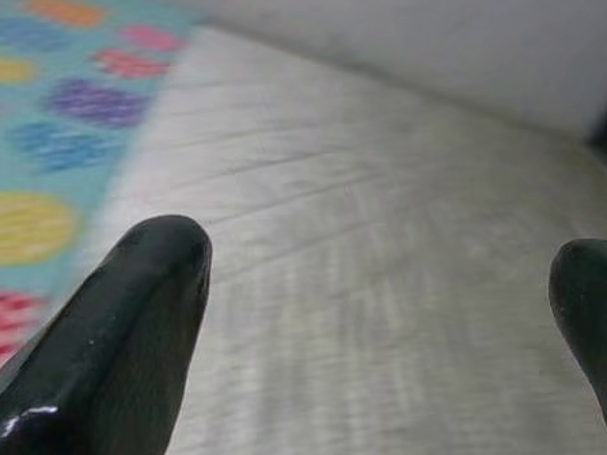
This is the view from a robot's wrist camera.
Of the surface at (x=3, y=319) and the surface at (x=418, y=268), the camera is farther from the surface at (x=418, y=268).
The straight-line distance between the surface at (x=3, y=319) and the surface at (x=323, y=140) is 665 millimeters.
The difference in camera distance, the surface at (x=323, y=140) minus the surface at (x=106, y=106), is 152 millimeters.
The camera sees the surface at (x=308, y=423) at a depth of 540 millimeters.
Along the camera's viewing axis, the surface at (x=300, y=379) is 581 millimeters out.
